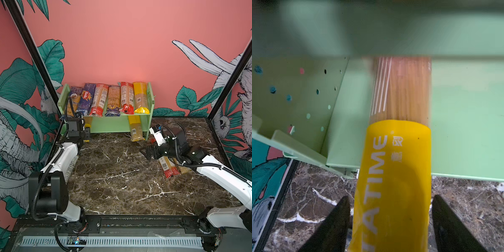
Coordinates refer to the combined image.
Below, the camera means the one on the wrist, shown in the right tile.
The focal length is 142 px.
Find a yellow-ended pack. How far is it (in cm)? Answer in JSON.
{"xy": [395, 163], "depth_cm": 10.0}
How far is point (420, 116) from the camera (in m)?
0.123
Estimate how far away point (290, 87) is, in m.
0.124
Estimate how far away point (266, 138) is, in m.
0.095
